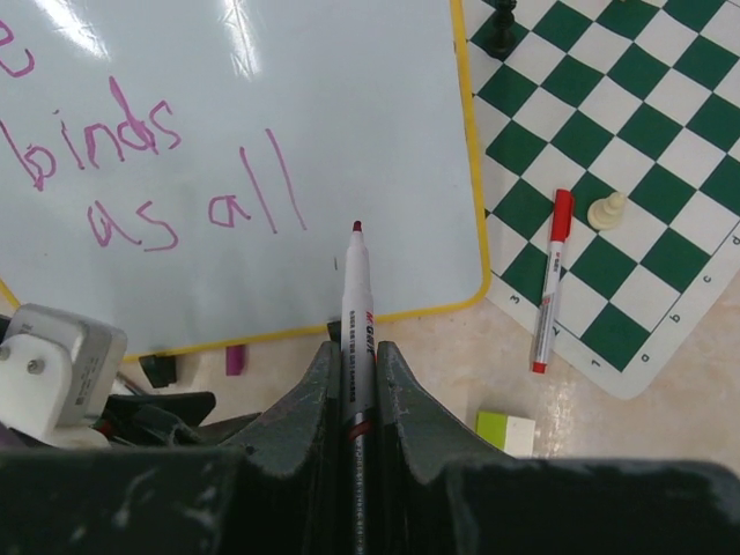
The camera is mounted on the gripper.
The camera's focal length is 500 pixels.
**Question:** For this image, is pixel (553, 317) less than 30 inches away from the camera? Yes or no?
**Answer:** yes

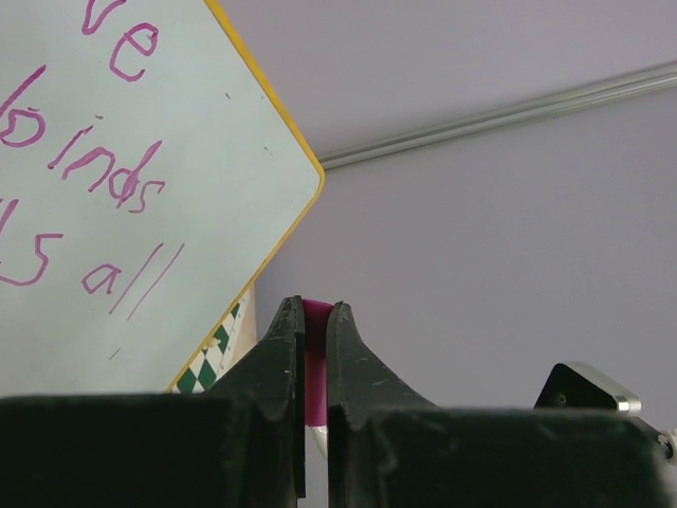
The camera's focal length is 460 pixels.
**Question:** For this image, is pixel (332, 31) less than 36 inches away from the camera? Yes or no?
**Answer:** yes

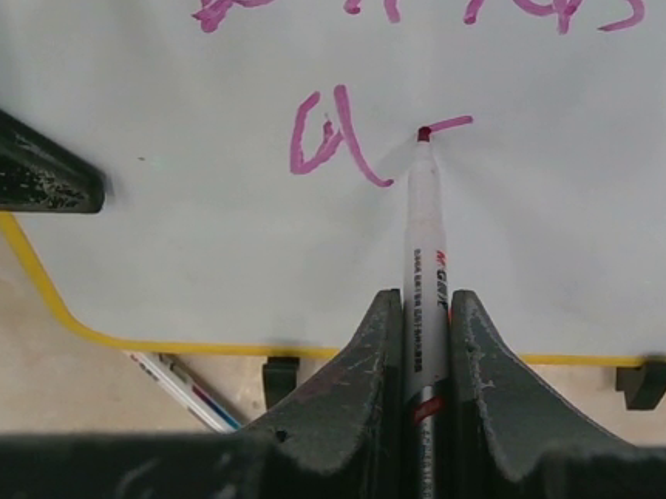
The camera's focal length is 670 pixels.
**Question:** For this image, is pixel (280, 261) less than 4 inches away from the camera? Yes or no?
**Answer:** no

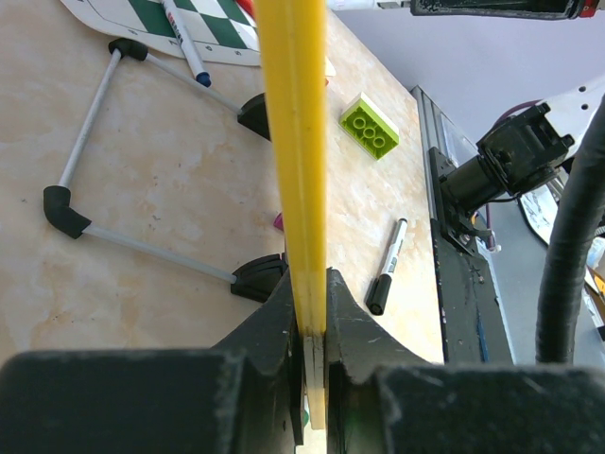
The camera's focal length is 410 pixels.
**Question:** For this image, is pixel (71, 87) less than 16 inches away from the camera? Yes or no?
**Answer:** yes

